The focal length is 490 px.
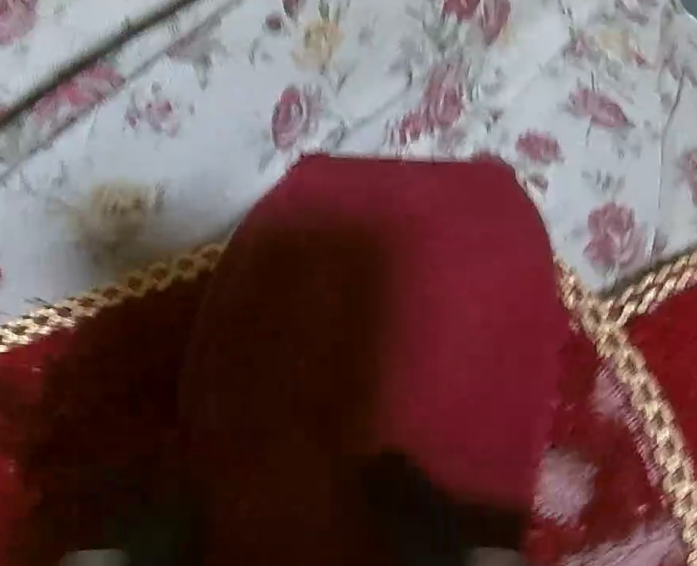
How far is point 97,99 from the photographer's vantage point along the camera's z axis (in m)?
0.12

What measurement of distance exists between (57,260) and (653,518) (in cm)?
19.4

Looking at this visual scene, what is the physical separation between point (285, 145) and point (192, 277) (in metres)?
0.05

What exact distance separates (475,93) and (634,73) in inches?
4.88

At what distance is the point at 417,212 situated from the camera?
0.442ft

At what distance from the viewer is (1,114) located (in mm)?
104

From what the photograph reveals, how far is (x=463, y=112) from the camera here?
7.58 inches

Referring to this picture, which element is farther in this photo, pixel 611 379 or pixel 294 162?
pixel 294 162

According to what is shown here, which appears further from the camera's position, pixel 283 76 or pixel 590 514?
pixel 283 76

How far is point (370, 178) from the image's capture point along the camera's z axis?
0.15 m

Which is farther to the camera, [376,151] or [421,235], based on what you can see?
[376,151]

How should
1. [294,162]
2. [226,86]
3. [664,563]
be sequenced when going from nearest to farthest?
[664,563]
[226,86]
[294,162]

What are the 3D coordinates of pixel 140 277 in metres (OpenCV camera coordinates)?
(-0.066, -0.003, 0.146)

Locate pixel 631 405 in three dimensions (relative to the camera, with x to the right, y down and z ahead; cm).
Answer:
(8.4, 3.2, 12.1)

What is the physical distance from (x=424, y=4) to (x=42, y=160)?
143 millimetres

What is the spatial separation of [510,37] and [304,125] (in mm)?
113

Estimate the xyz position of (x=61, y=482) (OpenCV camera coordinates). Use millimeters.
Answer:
(-83, 57, 115)

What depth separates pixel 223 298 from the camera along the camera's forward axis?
0.435 feet

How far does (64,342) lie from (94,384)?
18 mm

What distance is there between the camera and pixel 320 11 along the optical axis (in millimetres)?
143

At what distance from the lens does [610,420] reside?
11.9 centimetres

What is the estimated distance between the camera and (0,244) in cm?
11.9

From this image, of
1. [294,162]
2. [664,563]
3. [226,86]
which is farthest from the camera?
[294,162]
